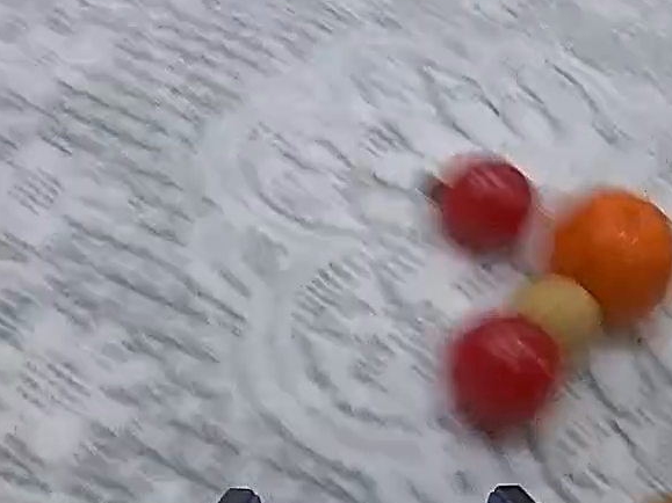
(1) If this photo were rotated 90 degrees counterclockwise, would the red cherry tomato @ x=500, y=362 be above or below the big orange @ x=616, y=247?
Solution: Below.
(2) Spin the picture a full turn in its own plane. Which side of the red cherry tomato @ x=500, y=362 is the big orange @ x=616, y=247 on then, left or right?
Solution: Right.
